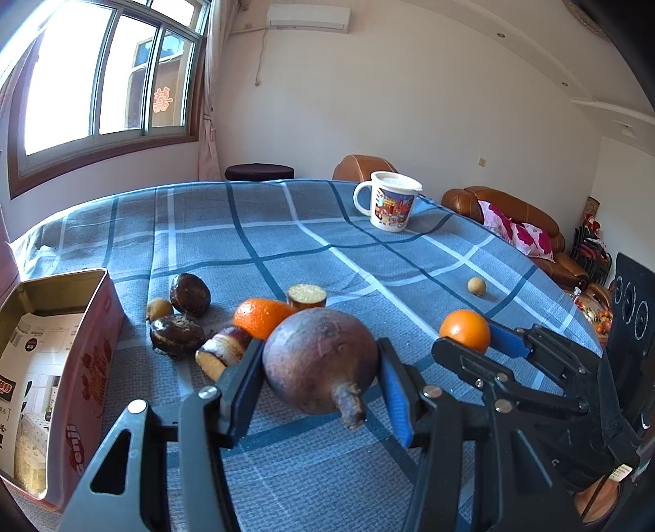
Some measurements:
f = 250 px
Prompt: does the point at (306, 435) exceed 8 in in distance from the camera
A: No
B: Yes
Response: A

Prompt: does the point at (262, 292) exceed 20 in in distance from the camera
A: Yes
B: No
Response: B

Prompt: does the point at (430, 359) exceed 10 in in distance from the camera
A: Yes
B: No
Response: B

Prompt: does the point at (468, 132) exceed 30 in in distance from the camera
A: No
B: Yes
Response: B

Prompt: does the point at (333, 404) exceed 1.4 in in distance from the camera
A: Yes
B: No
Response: A

